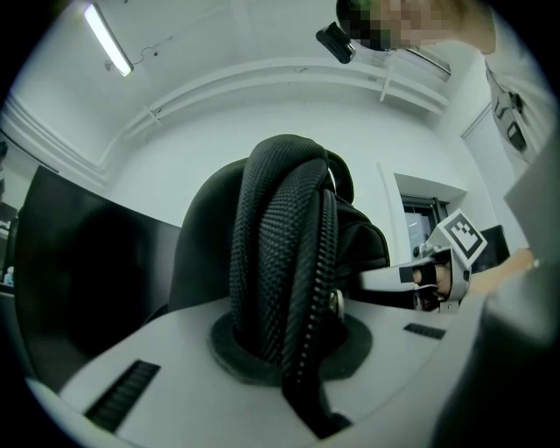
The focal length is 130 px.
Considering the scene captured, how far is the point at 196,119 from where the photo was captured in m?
1.328

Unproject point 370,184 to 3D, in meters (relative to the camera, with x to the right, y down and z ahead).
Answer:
(0.605, -0.264, 0.787)

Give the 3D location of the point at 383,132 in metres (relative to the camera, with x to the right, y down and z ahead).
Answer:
(0.978, -0.871, 0.936)

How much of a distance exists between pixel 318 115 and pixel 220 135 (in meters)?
0.979

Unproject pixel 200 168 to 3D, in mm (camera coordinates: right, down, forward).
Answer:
(-712, -477, 1006)

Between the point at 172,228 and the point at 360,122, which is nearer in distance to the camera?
the point at 172,228

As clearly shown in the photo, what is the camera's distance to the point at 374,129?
3.137ft

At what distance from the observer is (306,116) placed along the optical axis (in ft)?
3.493

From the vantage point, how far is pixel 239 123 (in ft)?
3.735

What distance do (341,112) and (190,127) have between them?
1.817m

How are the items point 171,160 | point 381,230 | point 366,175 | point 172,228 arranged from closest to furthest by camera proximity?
point 172,228 < point 381,230 < point 366,175 < point 171,160

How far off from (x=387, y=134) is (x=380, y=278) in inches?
59.79

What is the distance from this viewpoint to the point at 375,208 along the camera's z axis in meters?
0.735

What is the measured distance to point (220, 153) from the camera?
1.026m

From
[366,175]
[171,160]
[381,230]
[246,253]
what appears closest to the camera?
[246,253]

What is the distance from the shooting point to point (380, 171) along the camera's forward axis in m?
0.799

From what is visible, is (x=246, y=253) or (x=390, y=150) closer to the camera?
(x=246, y=253)

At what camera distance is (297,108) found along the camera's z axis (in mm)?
1128

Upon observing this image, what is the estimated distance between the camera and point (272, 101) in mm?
1218

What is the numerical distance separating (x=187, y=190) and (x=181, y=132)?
1.105 meters

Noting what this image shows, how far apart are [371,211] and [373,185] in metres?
0.197

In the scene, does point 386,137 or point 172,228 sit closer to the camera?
point 172,228

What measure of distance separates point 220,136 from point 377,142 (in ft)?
4.819
